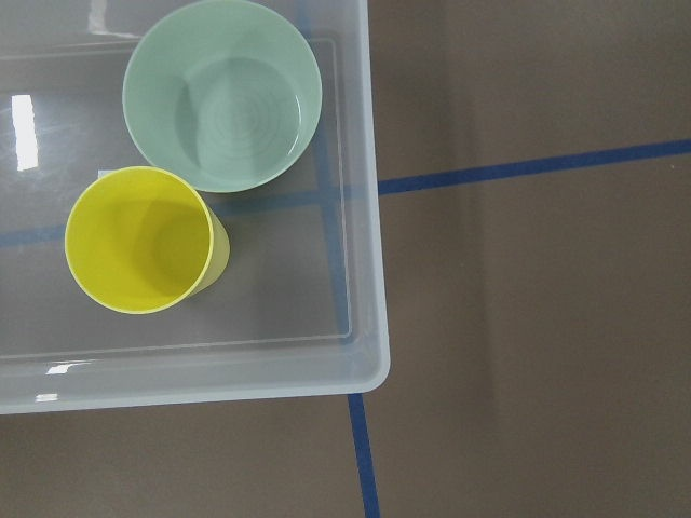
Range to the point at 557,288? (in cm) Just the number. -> 34.1
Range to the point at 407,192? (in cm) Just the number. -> 34.3
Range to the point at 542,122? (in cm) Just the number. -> 34.6
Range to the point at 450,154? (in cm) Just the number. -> 34.5
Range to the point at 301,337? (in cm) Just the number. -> 33.7
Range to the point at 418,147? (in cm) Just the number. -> 34.5
